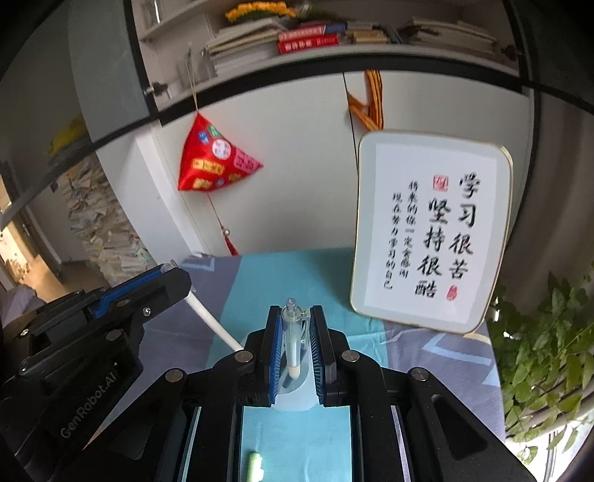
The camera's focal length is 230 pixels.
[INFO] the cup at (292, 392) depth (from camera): 16.3 cm.
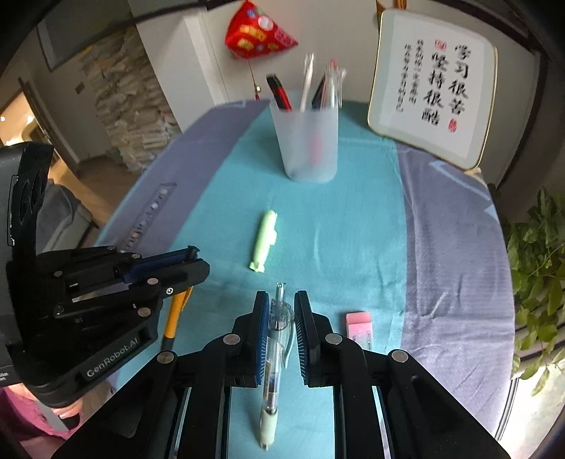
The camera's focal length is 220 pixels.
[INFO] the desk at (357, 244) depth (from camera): 19.7 cm.
